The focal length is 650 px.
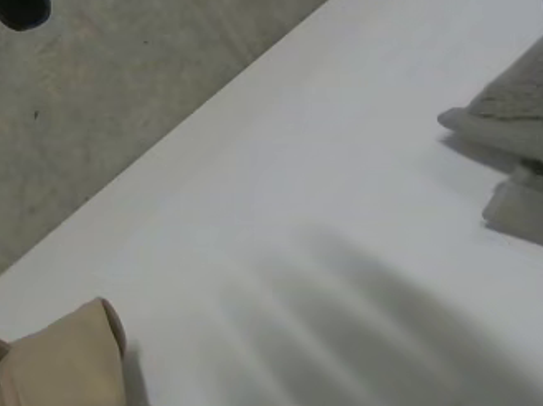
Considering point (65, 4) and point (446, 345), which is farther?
point (65, 4)

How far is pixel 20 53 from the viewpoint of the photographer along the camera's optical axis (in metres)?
0.615

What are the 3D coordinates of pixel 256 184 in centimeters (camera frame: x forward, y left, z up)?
(44.5, 1.0, 1.3)

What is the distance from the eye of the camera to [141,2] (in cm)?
64.5

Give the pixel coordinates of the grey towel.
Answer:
(520,124)

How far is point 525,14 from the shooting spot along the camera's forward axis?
39.5 centimetres

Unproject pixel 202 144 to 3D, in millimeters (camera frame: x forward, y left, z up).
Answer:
(586, 63, 53)

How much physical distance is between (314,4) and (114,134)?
0.861 ft

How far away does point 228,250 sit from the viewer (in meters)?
0.395

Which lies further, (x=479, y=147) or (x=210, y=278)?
(x=210, y=278)

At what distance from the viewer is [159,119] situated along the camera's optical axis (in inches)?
26.83

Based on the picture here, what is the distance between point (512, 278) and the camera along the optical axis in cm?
24.3

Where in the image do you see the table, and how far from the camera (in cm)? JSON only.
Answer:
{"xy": [372, 317], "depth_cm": 27.2}

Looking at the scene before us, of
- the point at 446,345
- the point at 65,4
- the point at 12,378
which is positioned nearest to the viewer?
the point at 446,345

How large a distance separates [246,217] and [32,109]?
324 mm

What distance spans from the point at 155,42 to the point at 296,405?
1.600ft

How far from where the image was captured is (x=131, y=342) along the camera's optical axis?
0.378m

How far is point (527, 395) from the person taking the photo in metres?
0.204

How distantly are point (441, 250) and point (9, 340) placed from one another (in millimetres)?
362
